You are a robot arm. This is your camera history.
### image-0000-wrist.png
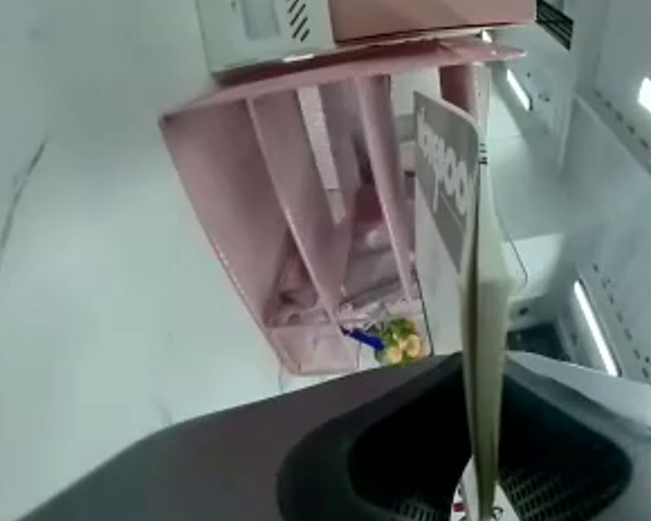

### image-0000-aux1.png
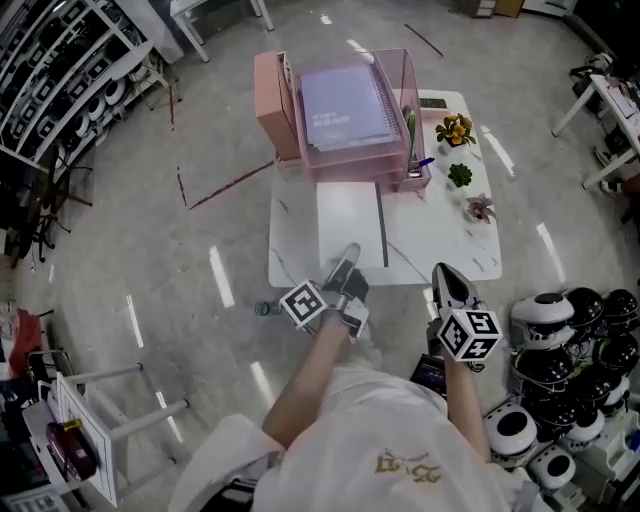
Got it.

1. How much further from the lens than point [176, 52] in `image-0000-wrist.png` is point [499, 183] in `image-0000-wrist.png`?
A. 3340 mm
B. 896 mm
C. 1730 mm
A
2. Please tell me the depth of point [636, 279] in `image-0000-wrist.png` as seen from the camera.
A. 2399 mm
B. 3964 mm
A
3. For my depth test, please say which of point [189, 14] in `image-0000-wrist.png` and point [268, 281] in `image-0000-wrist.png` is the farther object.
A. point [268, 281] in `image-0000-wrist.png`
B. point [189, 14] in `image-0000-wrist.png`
A
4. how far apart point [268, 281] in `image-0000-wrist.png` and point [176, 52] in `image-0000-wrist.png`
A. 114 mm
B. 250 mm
B
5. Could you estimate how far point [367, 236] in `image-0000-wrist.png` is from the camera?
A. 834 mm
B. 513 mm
B
